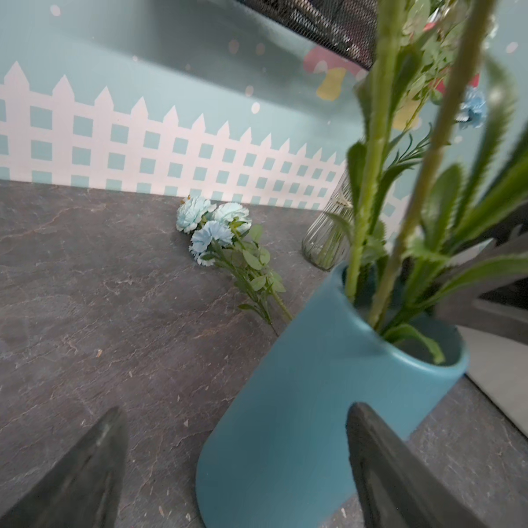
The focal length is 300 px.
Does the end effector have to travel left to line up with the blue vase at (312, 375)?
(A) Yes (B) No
B
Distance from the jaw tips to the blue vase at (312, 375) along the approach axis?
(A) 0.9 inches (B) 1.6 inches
B
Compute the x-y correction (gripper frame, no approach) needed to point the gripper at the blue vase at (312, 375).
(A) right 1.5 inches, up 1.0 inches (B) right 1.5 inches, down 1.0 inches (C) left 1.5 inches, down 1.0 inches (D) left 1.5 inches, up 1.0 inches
B
